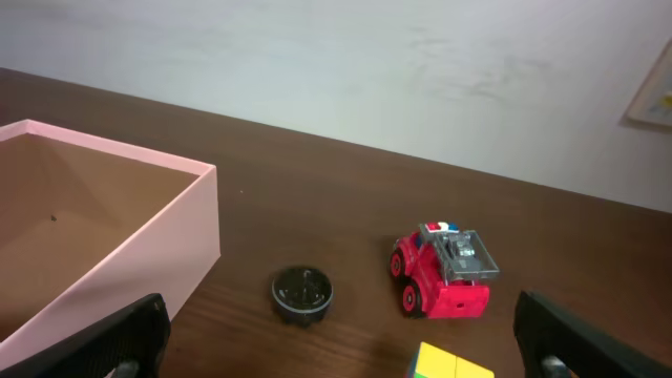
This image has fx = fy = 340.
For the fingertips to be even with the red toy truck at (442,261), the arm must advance 6 in.
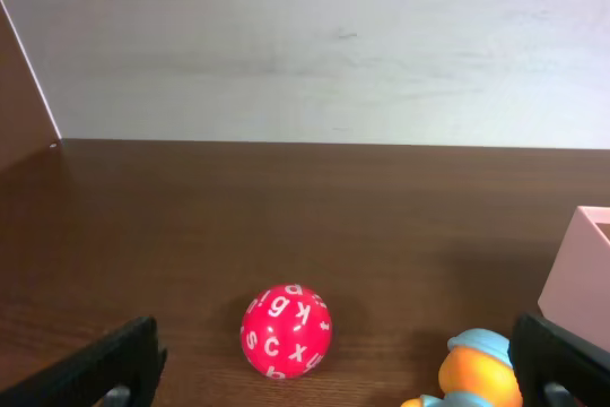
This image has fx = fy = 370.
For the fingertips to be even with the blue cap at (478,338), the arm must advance 4 in.
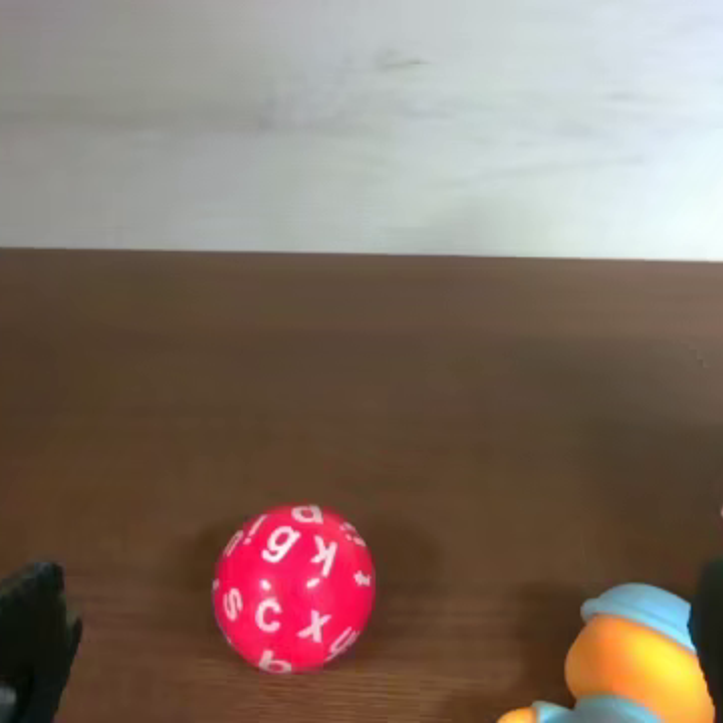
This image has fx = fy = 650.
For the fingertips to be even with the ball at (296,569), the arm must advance 4 in.
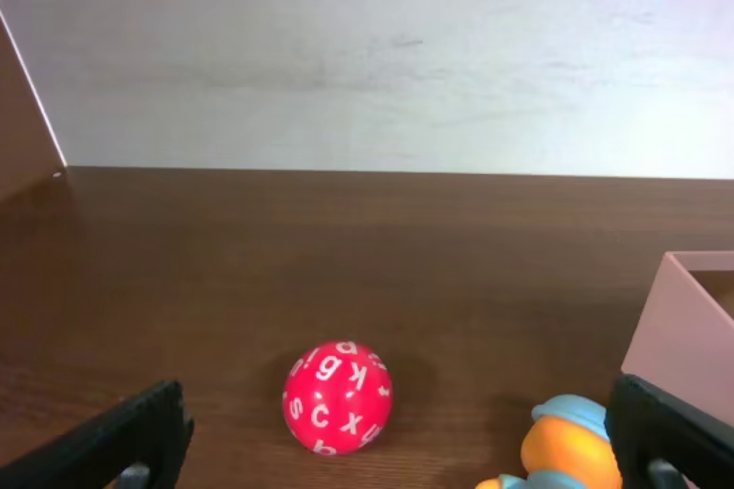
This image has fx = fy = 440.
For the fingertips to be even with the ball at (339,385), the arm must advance 4 in.
